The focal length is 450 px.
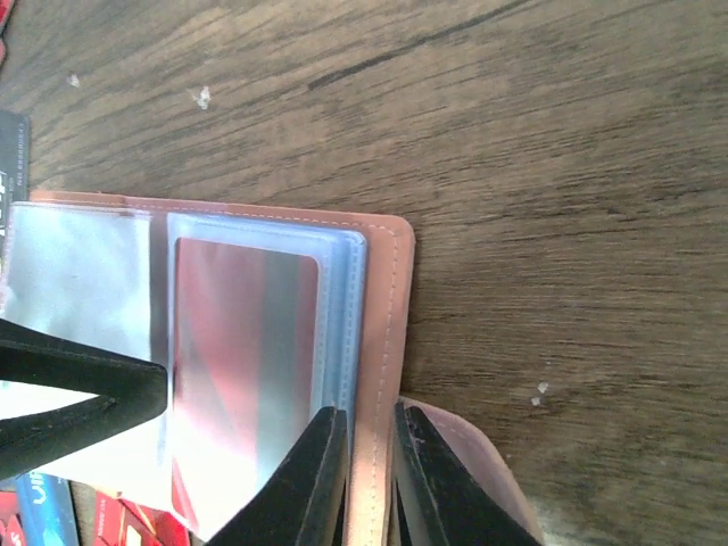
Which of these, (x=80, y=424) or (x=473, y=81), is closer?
(x=473, y=81)

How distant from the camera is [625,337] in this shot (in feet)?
0.260

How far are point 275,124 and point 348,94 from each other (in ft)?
0.077

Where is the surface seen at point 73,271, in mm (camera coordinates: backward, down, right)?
(-148, -1, -97)

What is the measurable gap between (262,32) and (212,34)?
0.79 inches

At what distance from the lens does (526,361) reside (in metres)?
0.089

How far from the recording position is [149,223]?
135mm

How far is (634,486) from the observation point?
0.264ft

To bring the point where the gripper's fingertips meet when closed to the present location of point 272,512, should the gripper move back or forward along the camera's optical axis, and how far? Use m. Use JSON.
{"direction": "back", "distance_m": 0.040}

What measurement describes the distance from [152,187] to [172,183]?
0.033 ft

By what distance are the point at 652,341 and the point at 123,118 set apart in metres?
0.167

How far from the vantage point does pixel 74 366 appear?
11.4 cm

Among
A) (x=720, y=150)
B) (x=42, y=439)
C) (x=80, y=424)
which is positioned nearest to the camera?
(x=720, y=150)

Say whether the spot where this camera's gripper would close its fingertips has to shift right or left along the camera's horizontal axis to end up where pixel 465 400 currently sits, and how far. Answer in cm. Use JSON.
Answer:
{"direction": "right", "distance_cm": 2.1}

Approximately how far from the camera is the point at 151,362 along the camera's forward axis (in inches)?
5.12

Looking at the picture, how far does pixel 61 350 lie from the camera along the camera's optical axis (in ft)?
0.367

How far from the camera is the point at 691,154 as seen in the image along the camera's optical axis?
2.83 inches

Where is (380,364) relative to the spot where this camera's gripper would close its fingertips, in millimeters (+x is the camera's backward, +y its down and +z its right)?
(-6, -14, 3)

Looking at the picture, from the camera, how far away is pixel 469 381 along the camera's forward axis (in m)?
0.095

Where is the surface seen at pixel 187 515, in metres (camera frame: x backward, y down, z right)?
(-0.135, 0.074, -0.053)

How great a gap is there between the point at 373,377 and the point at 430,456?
3.3 cm

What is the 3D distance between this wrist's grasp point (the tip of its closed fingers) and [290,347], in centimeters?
2.7

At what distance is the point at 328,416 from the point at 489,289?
4.1 cm

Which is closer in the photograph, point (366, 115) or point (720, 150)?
point (720, 150)

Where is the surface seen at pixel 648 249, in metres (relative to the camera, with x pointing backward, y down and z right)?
(-0.076, -0.004, 0.050)

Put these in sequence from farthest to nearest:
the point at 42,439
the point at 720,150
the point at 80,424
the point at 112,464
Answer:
the point at 112,464, the point at 80,424, the point at 42,439, the point at 720,150

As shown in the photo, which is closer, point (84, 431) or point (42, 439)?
point (42, 439)
